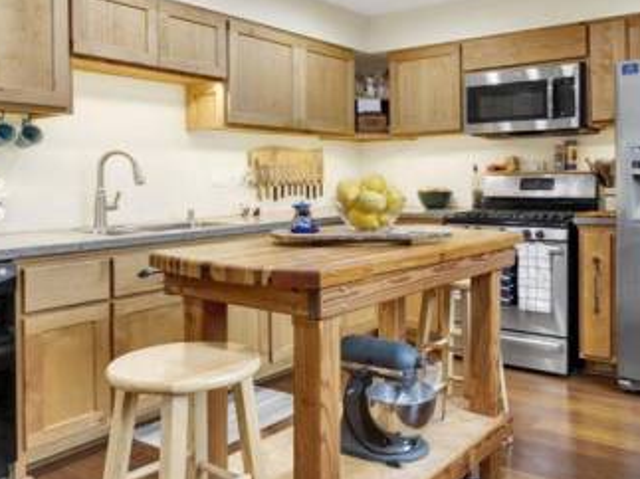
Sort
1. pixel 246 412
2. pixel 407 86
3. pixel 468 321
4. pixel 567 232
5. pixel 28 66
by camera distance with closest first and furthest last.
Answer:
pixel 246 412
pixel 468 321
pixel 28 66
pixel 567 232
pixel 407 86

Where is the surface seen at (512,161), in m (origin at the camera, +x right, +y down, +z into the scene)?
(1.38, -0.57, 4.50)

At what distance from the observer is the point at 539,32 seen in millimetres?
4130

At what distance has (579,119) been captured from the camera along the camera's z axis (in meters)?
3.92

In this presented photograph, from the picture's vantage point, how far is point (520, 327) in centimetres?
391

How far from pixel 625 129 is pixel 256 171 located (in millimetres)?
2373

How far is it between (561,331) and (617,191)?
2.89ft

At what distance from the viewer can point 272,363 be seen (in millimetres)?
3806

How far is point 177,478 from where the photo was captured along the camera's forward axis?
149 centimetres

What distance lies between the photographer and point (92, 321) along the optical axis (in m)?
2.92

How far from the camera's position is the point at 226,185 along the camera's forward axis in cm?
436

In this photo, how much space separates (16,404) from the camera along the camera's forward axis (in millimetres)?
2703

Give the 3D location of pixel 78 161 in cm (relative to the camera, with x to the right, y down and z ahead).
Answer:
(-123, -42, 353)

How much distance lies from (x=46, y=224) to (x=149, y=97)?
94cm

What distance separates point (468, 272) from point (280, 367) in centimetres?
197

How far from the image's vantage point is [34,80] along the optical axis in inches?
119

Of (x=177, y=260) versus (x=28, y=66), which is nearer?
(x=177, y=260)

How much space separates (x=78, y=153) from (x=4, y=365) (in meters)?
1.28

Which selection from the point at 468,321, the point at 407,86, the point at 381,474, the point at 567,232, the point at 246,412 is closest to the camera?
the point at 246,412

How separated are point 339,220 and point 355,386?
2.40 meters

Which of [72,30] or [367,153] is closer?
[72,30]

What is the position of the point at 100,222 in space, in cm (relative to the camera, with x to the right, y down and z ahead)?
(-110, -10, 349)

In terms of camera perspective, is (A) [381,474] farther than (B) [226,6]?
No
